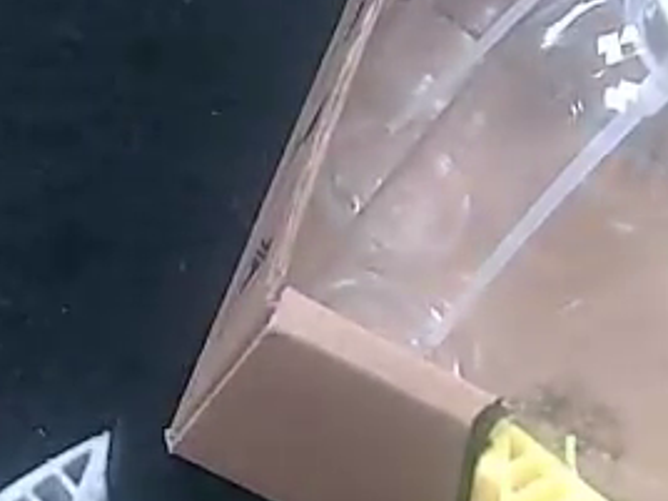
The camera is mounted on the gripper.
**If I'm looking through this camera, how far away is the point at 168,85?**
Depth: 24.2 cm.

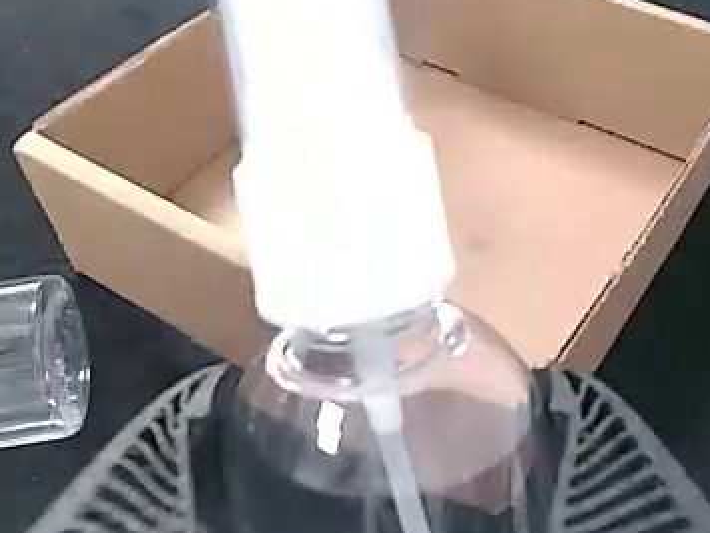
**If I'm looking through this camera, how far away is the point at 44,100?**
Depth: 35.4 cm.

